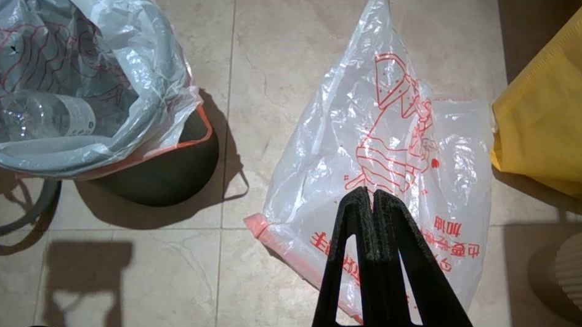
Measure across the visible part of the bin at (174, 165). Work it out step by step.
Physical size ≈ 17.6 cm
Edge pixels: (127, 199), (217, 136)
Size in pixels = sqrt((217 - 127)^2 + (199 - 136)^2) = 110 px
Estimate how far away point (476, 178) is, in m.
0.588
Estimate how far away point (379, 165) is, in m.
0.629
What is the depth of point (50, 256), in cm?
67.0
